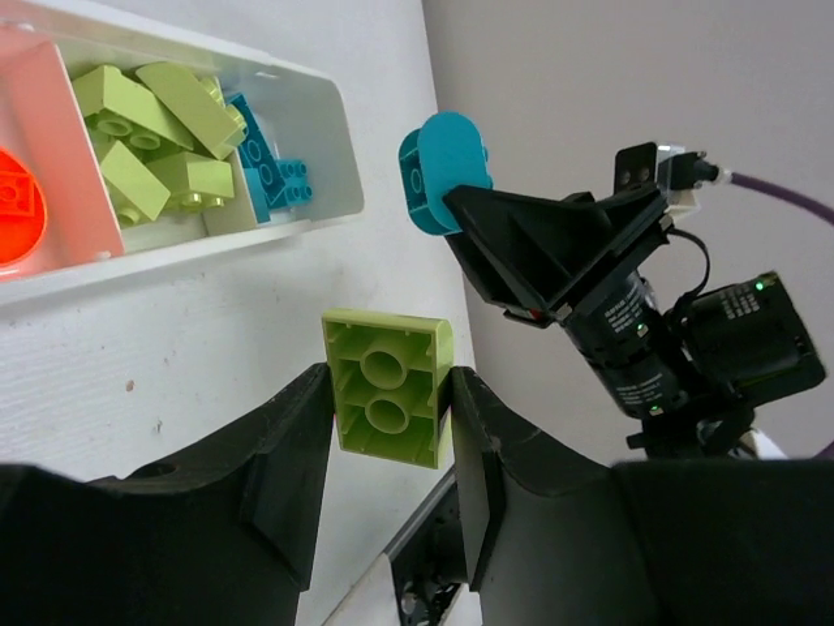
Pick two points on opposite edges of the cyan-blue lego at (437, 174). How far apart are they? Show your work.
True span: about 4.7 cm
Endpoints: (402, 181), (486, 166)
Apparent span = sqrt((486 - 402)^2 + (181 - 166)^2) = 85 px
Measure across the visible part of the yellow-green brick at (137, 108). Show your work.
True span: about 2.8 cm
Endpoints: (111, 136), (153, 93)
Apparent span = sqrt((153 - 111)^2 + (136 - 93)^2) = 60 px
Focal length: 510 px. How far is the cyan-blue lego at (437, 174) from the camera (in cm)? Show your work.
Distance = focal length * true span / apparent span = 510 * 4.7 / 85 = 28.2 cm
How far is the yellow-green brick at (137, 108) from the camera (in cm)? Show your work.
Distance = focal length * true span / apparent span = 510 * 2.8 / 60 = 23.8 cm
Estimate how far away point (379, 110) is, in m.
0.554
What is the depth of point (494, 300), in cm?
32.7
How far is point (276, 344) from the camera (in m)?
0.354
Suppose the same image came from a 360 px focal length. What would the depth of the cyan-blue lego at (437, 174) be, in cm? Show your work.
Distance = focal length * true span / apparent span = 360 * 4.7 / 85 = 19.9 cm
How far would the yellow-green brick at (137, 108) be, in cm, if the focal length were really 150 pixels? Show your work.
Distance = focal length * true span / apparent span = 150 * 2.8 / 60 = 7.0 cm
